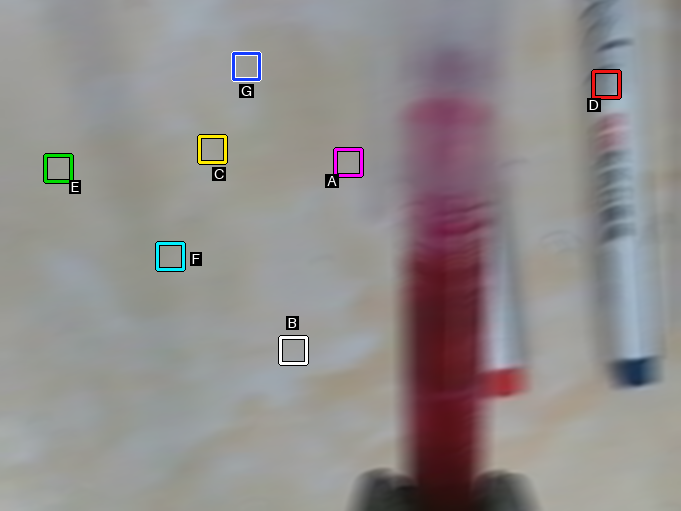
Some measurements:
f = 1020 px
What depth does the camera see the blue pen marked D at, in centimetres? From the lens, the blue pen marked D is about 23.9 cm away.
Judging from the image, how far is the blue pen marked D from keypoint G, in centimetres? The distance from the blue pen marked D to keypoint G is 8.5 cm.
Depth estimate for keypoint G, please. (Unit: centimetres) By my estimate, keypoint G is 25.1 cm from the camera.
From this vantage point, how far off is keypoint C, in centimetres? Keypoint C has a depth from the camera of 25.3 cm.
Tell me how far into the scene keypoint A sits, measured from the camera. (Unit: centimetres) In camera coordinates, keypoint A has a depth of 25.2 cm.
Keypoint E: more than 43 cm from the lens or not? no
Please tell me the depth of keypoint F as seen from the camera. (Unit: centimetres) The depth at keypoint F is 25.5 cm.
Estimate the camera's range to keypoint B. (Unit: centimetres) The camera sees keypoint B at a depth of 25.6 cm.
